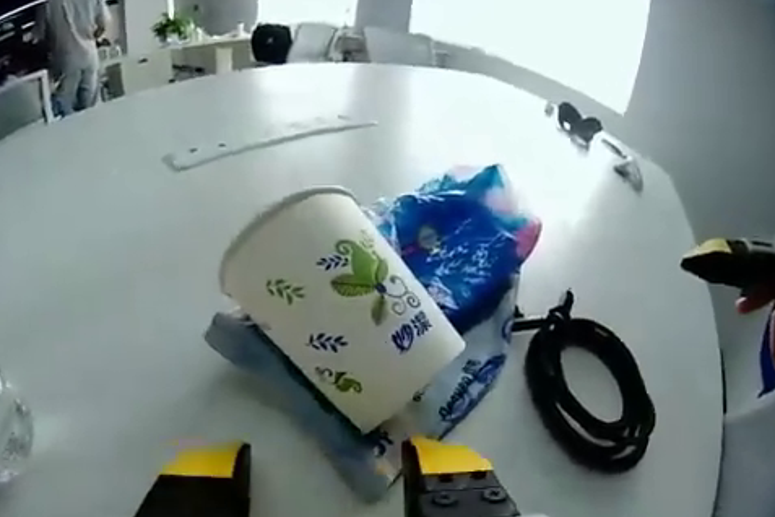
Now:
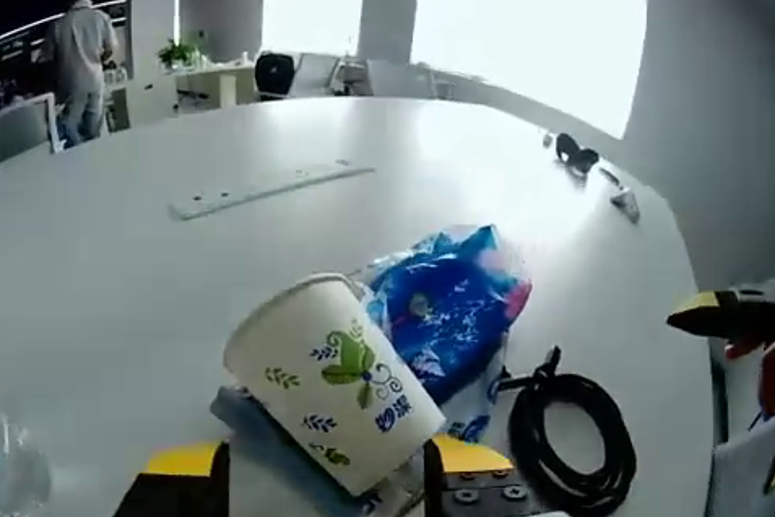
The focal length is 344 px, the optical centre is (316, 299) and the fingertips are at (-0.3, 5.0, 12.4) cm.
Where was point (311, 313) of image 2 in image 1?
[316, 221]
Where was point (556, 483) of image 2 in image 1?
[575, 430]
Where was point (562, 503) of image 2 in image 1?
[582, 451]
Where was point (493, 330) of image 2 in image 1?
[504, 268]
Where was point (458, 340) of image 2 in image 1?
[470, 274]
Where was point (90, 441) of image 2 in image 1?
[78, 387]
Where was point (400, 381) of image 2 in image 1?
[417, 296]
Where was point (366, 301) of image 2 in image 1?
[374, 223]
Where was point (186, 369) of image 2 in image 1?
[179, 306]
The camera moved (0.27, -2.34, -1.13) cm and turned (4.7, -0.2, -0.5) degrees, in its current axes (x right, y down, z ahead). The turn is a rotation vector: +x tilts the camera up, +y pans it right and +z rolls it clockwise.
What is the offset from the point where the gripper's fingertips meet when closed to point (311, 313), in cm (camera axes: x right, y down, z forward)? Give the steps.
In image 1: (316, 221)
Lens distortion: small
Corrected for the turn = (316, 221) rotated by (-4.7, 0.2, 0.5) degrees = (318, 250)
Shift in y = 250 − 313 = -63 px
Pixels from centre = 250 − 299 = -49 px
Depth = (focal length × move down − pixels from centre × move ahead) ÷ shift = (344 × (-2.34) − (-49) × (-1.13)) ÷ (-63) = (-804.96 − 55.37) ÷ (-63) = -860.33 ÷ (-63) = 13.7 cm
Right of the camera = (x − centre x) × depth ÷ focal length = (311 − 316) × 13.7 ÷ 344 = -0.2 cm
Down from the camera = (y − centre y) × depth ÷ focal length = (313 − 299) × 13.7 ÷ 344 = 0.6 cm
Offset = (right, down, depth) − fingertips = (-0.2, 0.6, 13.7) − (-0.3, 5.0, 12.4) = (0.1, -4.4, 1.3) cm
Between the fingers? no
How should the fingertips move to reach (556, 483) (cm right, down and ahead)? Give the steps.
In image 1: (575, 430)
Lens distortion: noticeable, but triangulation still works here
Corrected for the turn = (575, 430) rotated by (-4.7, 0.2, 0.5) degrees = (585, 466)
Shift in x = 585 − 556 = 29 px
Pixels from centre = 585 − 316 = 269 px
Depth = (focal length × move right − pixels from centre × move ahead) ÷ shift = (344 × 0.27 − 269 × (-1.13)) ÷ 29 = (92.88 − (-303.97)) ÷ 29 = 396.85 ÷ 29 = 13.7 cm
Right of the camera ≈ 13.5 cm
Down from the camera ≈ 10.3 cm
Offset = (right, down, depth) − fingertips = (13.5, 10.3, 13.7) − (-0.3, 5.0, 12.4) = (13.8, 5.3, 1.3) cm
Between the fingers? no
